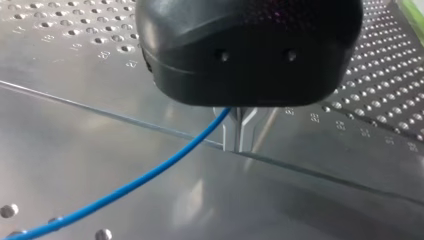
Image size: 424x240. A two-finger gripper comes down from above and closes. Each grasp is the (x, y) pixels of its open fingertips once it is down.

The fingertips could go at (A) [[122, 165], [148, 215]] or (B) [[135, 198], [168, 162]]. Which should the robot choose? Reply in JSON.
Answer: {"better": "A", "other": "too_narrow"}

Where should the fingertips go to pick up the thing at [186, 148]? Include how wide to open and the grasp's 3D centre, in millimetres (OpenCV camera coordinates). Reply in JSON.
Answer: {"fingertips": [[138, 160], [168, 199]], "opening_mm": 27, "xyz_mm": [-31, 25, 150]}

